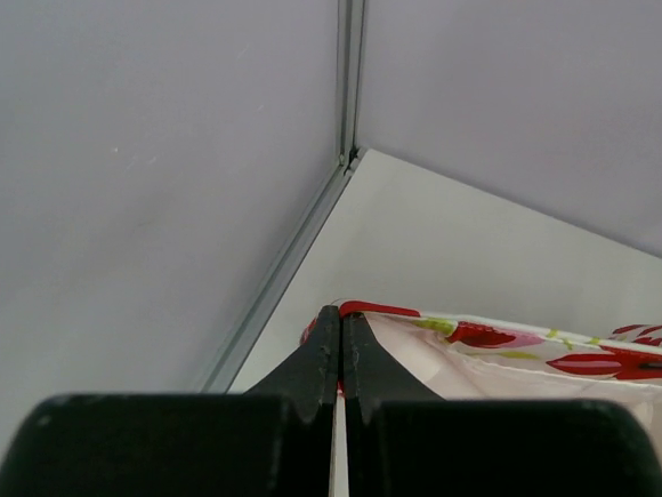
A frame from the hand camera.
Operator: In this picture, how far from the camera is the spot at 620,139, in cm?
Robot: 56.5
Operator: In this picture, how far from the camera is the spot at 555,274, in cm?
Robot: 67.5
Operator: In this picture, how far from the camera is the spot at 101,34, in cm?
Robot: 27.8
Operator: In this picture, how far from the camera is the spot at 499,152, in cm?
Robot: 67.2
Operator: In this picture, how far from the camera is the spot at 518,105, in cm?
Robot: 59.4
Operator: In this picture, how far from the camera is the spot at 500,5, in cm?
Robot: 50.1
